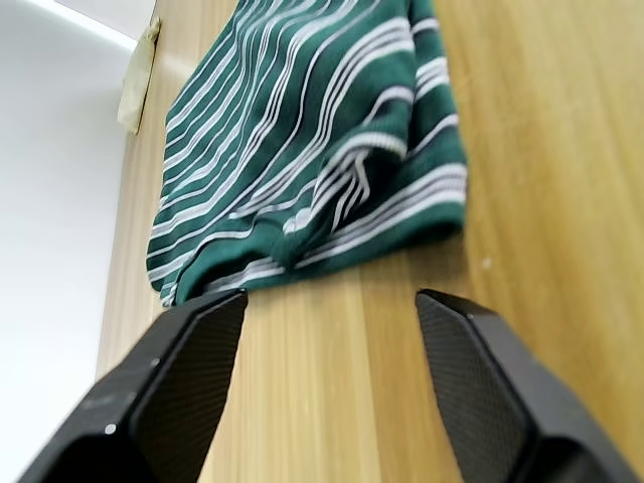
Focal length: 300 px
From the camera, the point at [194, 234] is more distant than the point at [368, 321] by twelve centimetres.
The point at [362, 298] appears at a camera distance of thirteen centimetres.
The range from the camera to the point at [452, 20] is eleven centimetres.
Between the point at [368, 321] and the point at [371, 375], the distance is two centimetres.
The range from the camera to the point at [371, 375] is twelve centimetres.
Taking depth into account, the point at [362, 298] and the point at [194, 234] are seventeen centimetres apart.
